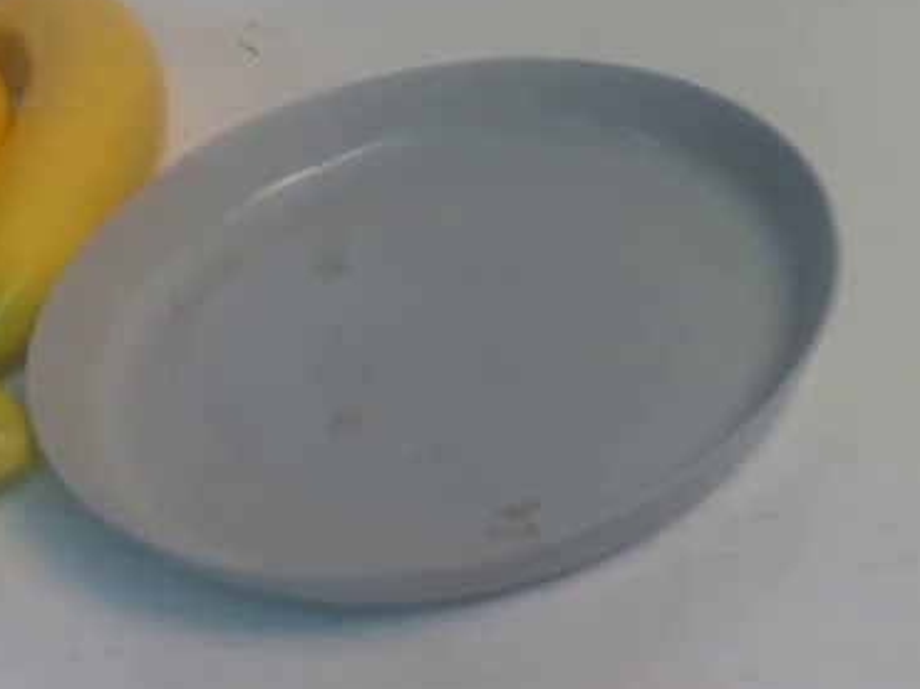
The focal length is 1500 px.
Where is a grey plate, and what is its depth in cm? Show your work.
Position in the image: (812, 263)
Endpoints: (46, 450), (831, 221)
Span in pixels = √((831 − 46)² + (450 − 221)²) = 818 px
True span ≈ 18.8 cm
Distance = focal length × true span / span in pixels = 1500 × 18.8 / 818 = 34.5 cm
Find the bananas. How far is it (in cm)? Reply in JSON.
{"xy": [55, 159], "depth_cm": 38.6}
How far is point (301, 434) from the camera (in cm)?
34.1
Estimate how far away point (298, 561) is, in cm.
31.0
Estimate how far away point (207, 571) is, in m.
0.305
